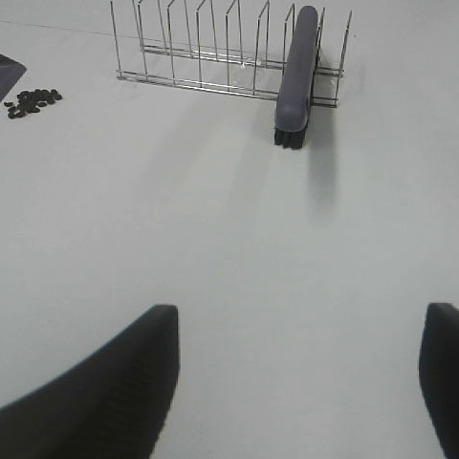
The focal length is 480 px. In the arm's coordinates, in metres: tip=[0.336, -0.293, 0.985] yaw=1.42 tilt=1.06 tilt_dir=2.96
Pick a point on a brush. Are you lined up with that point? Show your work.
Brush: pixel (297, 76)
Spot straight below the gripper: below the picture
Error right in the picture ~ 0.014 m
Error up in the picture ~ 0.350 m
Picture right, in the arm's axes = (cos(yaw), sin(yaw)) = (cos(1.42), sin(1.42)) = (0.150, 0.989)
Picture up, in the arm's axes = (-sin(yaw), cos(yaw)) = (-0.989, 0.150)
Move = error right * picture right + error up * picture up = 0.014 * (0.150, 0.989) + 0.350 * (-0.989, 0.150) = (-0.344, 0.066) m
New position = tip + move = (0.336, -0.293) + (-0.344, 0.066) = (-0.008, -0.227) m
Distance to move = sqrt((-0.344)**2 + 0.066**2) = 0.350 m
Lined up (within 0.02 m)? 0.350 >= 0.02, so no
